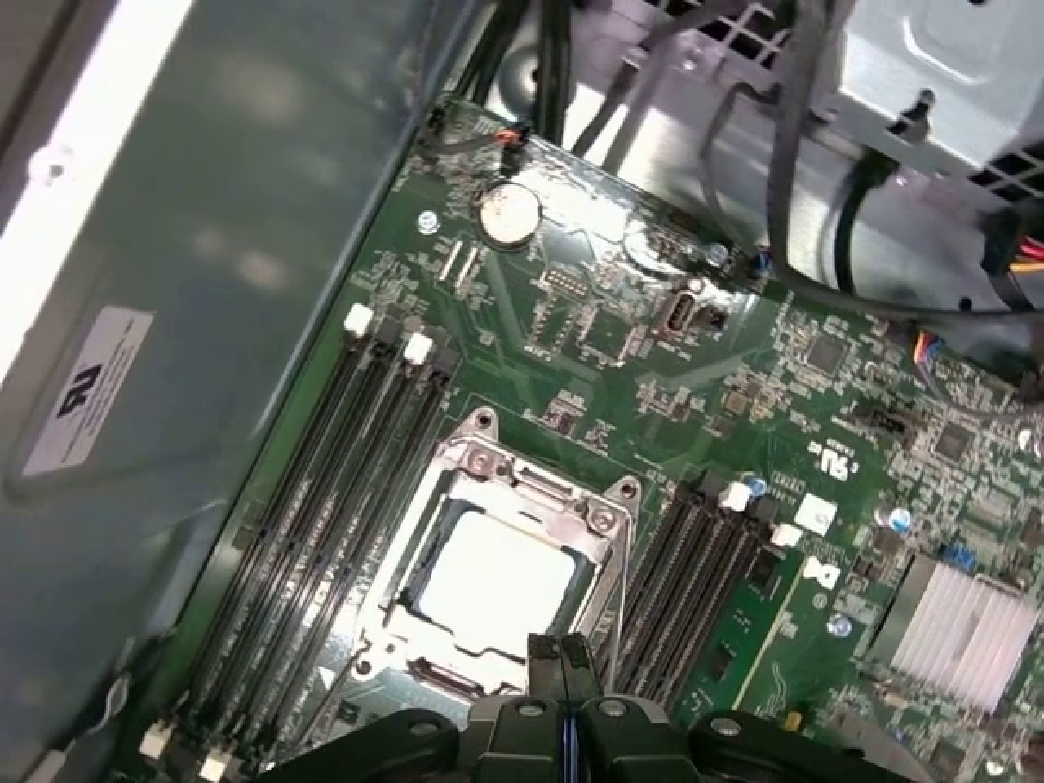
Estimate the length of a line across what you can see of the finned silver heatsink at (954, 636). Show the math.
True span ≈ 4.1 cm
Edge pixels: (931, 686), (981, 580)
Span in the image = sqrt((981 - 931)^2 + (686 - 580)^2) = 117 px
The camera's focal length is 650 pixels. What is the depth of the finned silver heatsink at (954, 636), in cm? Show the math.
Distance from the camera = focal length * true span / span in the image = 650 * 4.1 / 117 = 22.8 cm
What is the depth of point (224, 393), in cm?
16.9
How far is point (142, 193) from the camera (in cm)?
9.5
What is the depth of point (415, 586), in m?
0.22
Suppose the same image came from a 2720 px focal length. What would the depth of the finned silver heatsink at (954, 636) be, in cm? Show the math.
Distance from the camera = focal length * true span / span in the image = 2720 * 4.1 / 117 = 95.3 cm
